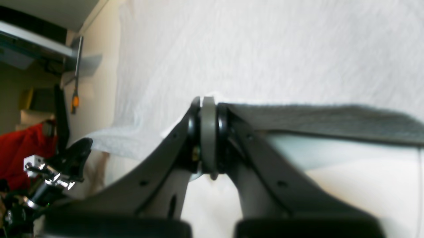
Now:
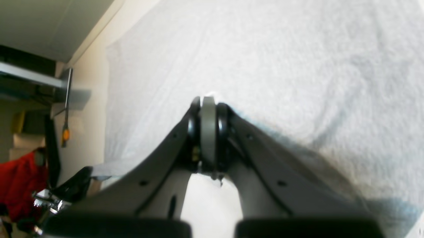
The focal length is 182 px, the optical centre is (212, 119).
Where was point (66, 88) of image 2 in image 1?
[76, 56]
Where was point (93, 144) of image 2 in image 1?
[102, 107]
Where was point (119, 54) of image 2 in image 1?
[132, 13]
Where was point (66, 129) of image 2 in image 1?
[76, 96]
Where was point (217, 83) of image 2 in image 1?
[239, 25]
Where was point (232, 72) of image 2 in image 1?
[256, 10]
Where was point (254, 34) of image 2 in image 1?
out of view
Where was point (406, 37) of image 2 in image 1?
out of view
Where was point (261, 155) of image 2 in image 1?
on the gripper
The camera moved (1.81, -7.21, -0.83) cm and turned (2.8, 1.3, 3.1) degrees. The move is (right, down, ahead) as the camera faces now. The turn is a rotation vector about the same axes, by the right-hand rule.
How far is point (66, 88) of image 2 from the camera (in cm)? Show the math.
Match in image 1: (76, 56)
Lens distortion: small
Corrected for the turn = (76, 56) rotated by (-2.8, -1.3, -3.1) degrees = (69, 72)
Shift in y = 72 - 88 = -16 px
Pixels from centre = 72 - 119 = -47 px
Depth = (focal length · move down - pixels from centre · move ahead) / shift = (182 · (-7.21) - (-47) · (-0.83)) / (-16) = (-1312.22 - 39.01) / (-16) = -1351.23 / (-16) = 84.5 cm
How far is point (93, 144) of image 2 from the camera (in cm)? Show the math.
Match in image 1: (102, 107)
Lens distortion: small
Corrected for the turn = (102, 107) rotated by (-2.8, -1.3, -3.1) degrees = (96, 122)
Shift in y = 122 - 144 = -22 px
Pixels from centre = 122 - 119 = 3 px
Depth = (focal length · move down - pixels from centre · move ahead) / shift = (182 · (-7.21) - 3 · (-0.83)) / (-22) = (-1312.22 - (-2.49)) / (-22) = -1309.73 / (-22) = 59.5 cm
